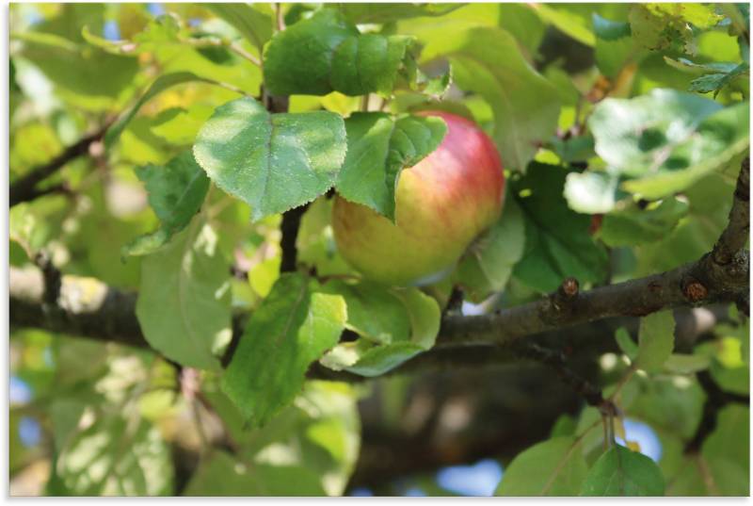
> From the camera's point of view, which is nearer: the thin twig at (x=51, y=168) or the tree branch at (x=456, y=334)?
the tree branch
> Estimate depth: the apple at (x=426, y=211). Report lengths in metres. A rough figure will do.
approx. 0.62 m
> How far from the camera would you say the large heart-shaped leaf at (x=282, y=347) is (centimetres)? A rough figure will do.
approx. 61 cm
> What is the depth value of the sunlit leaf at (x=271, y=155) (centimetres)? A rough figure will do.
approx. 54 cm
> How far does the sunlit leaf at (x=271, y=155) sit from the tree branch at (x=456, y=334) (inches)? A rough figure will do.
approx. 6 in
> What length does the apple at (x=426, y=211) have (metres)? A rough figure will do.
approx. 0.07 m
